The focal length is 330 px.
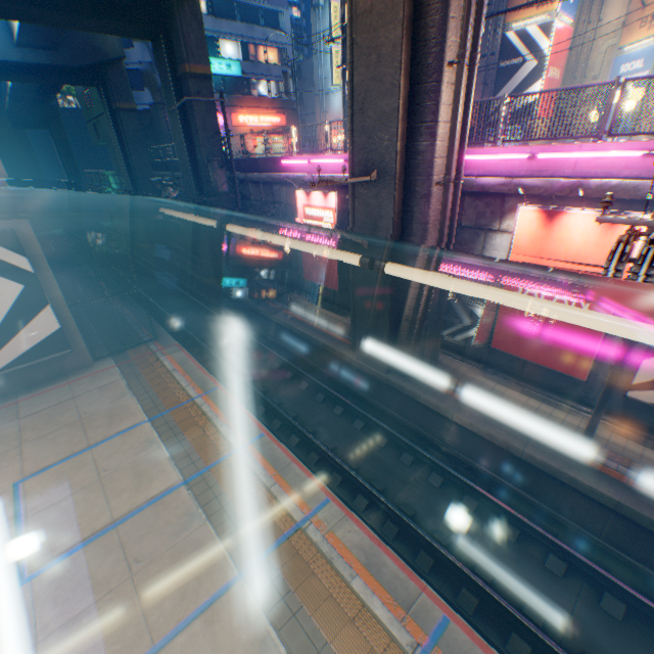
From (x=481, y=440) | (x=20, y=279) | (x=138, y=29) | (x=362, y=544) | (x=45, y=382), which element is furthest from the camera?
(x=138, y=29)

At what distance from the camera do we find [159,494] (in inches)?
314

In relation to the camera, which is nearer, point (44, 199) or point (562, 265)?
point (44, 199)

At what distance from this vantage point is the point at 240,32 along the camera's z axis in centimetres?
3272

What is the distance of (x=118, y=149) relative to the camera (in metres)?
27.1

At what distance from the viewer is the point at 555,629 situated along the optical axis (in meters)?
6.38

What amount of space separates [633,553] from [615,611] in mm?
1434

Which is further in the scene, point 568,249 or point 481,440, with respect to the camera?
point 481,440

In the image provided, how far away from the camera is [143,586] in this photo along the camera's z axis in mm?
6258

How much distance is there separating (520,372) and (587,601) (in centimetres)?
595

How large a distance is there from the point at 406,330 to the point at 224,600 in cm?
826

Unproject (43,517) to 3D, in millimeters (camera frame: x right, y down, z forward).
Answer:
(-6568, 4414, 7574)

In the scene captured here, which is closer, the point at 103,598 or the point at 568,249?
the point at 103,598

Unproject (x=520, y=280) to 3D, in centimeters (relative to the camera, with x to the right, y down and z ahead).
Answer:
(98, -23, 165)

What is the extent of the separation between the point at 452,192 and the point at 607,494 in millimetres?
8266

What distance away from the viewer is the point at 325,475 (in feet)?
31.7

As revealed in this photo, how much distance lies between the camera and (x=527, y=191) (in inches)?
345

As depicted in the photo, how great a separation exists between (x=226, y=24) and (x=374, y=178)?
35.6 meters

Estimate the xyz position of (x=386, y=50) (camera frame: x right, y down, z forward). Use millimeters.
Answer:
(1418, -6554, 7754)

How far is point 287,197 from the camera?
1683cm

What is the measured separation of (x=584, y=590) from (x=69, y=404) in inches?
594

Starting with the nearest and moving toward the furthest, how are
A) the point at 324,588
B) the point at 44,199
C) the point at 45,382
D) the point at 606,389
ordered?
the point at 44,199 < the point at 324,588 < the point at 606,389 < the point at 45,382

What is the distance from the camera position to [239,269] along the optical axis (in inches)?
829
